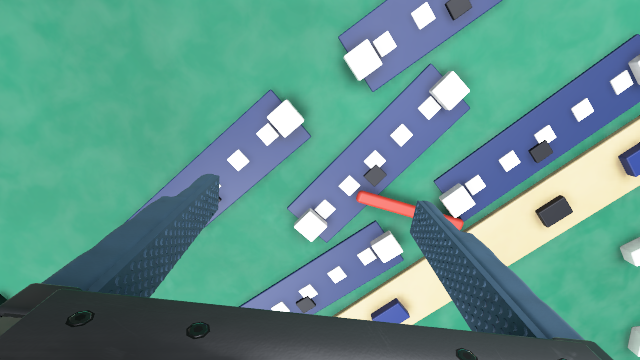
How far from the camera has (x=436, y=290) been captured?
48.4 cm

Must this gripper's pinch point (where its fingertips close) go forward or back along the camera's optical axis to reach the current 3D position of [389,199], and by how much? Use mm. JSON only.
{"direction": "forward", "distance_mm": 227}

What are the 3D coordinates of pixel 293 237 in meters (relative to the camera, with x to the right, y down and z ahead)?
(-0.039, 0.085, 0.465)

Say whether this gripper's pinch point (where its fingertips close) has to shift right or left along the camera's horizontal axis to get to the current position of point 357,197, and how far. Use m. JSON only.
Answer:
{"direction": "right", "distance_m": 0.053}

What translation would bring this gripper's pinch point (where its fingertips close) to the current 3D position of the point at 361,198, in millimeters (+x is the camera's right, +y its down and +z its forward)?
(58, 9, 223)

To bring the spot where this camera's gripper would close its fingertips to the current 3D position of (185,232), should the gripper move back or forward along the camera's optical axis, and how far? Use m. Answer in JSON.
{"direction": "back", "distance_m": 0.056}

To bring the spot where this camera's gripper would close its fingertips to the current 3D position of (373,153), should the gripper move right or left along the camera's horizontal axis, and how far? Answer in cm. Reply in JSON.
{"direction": "right", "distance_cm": 7.3}

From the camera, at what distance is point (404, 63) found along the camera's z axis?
0.391m

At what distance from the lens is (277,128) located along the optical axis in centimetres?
39.8

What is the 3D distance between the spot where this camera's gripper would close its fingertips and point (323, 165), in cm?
22.9

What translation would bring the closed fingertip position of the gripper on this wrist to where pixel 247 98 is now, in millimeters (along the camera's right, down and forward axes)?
(-92, -122, 198)

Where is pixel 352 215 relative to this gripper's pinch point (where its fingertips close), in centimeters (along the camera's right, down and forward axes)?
(4.8, 3.5, 24.3)

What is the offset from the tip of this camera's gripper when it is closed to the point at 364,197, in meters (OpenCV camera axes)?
(0.063, 0.008, 0.222)

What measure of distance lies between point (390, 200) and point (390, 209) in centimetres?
1.3

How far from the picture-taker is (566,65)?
1.309 ft

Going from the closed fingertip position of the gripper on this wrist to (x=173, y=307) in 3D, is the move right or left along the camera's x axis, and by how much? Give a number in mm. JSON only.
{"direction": "left", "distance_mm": 32}

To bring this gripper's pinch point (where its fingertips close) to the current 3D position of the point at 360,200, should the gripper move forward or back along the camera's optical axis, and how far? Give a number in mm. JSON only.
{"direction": "forward", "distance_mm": 224}

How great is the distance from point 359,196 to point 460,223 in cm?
15.0

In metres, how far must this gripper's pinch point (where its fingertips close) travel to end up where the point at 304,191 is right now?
0.232

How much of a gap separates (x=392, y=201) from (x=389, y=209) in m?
0.012
